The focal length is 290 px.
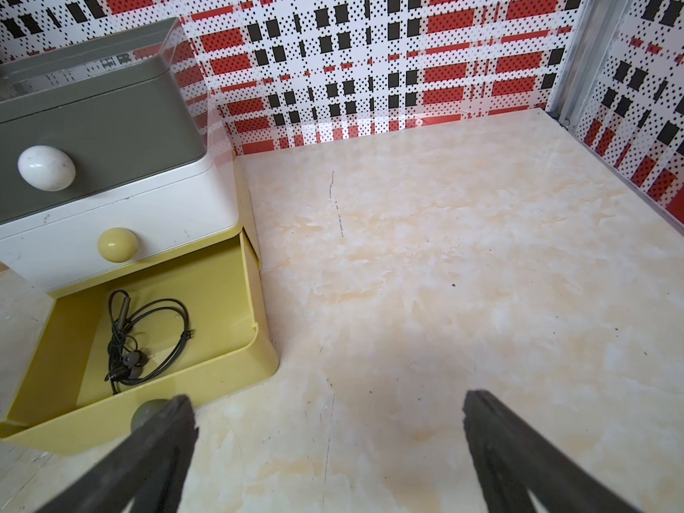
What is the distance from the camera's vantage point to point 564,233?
1.080 ft

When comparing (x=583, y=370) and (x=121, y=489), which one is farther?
(x=583, y=370)

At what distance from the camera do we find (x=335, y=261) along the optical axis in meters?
0.345

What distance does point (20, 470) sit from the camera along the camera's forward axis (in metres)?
0.237

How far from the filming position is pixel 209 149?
25.2 centimetres

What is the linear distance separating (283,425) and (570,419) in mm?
216

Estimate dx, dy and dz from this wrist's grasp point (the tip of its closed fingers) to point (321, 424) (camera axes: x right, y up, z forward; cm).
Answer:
(-1.3, -7.8, 13.9)

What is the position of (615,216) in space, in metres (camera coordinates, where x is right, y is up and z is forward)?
(0.304, 0.042, 0.336)

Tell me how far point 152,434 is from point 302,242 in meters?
0.302

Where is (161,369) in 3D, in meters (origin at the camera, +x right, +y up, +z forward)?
(-0.175, -0.102, 0.271)

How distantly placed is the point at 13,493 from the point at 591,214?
0.610m

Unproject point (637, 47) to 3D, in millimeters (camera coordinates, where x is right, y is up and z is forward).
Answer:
(399, 264, 405)

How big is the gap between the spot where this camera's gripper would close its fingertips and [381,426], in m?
0.157

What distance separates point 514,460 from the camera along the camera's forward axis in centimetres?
8.0

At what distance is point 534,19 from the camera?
44.9 cm

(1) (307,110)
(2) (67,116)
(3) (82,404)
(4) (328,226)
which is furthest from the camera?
(1) (307,110)

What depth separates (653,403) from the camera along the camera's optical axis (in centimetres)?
22.0

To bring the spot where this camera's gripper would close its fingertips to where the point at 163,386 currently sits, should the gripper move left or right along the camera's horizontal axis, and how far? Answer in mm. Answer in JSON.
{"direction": "left", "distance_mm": 133}

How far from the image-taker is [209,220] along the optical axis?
0.890ft

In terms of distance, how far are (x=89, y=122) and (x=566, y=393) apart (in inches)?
15.69

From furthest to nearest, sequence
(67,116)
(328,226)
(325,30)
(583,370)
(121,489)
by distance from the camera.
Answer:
1. (325,30)
2. (328,226)
3. (583,370)
4. (67,116)
5. (121,489)

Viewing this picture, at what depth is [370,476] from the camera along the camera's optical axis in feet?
0.688

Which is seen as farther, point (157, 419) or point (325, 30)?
point (325, 30)

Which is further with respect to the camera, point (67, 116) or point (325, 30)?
point (325, 30)

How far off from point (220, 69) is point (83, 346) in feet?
1.441

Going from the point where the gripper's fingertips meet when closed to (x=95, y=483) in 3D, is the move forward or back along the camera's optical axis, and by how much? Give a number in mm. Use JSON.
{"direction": "back", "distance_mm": 35}

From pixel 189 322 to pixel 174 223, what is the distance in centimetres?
10.6
